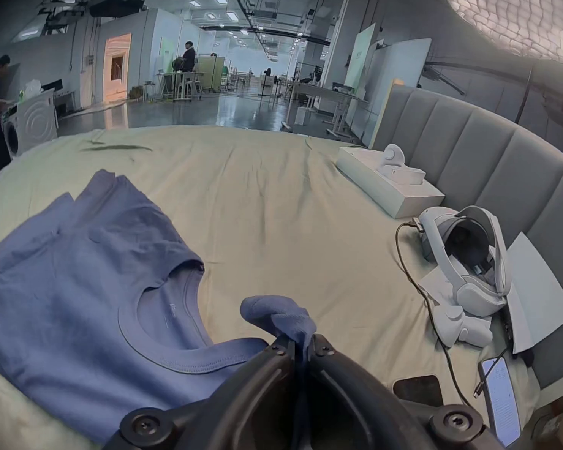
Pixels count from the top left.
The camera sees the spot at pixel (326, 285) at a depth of 11 inches.
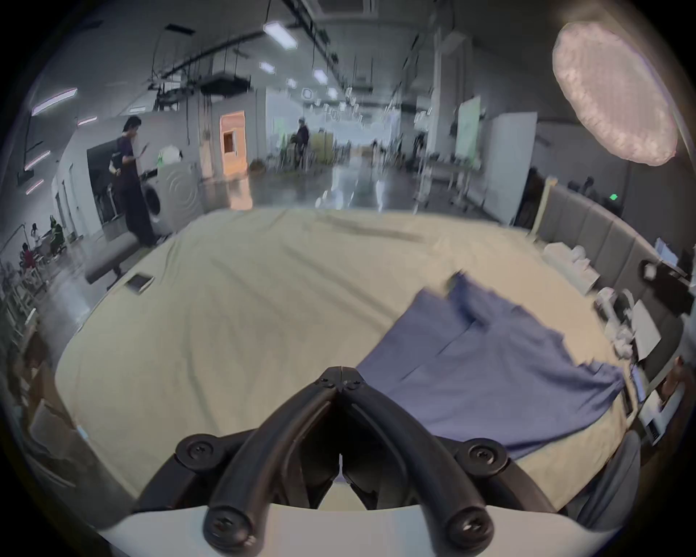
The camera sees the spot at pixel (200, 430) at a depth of 7 inches.
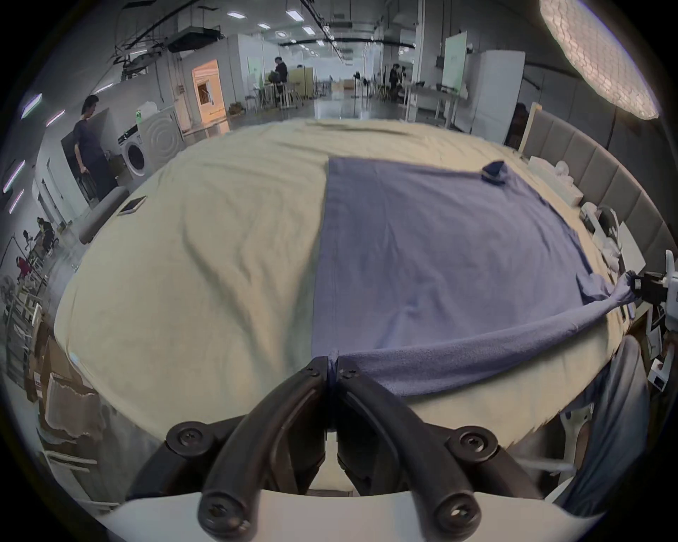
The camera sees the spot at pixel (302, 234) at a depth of 10 inches.
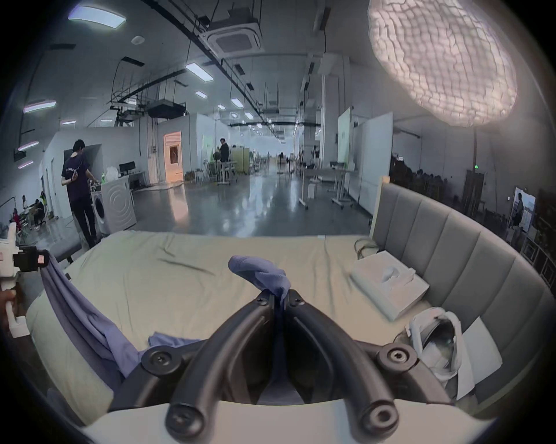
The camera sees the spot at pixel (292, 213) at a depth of 110 inches.
